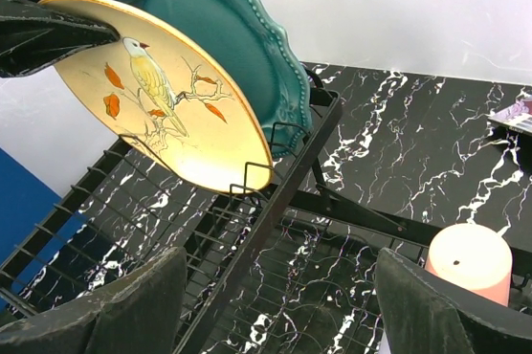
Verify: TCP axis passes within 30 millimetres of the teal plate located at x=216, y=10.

Nope

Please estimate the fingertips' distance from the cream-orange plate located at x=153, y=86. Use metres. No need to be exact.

0.21

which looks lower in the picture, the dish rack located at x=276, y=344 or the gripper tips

The dish rack located at x=276, y=344

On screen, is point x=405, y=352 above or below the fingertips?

Below

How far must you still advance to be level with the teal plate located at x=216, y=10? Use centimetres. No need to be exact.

19

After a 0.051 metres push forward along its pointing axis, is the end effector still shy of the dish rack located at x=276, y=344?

Yep

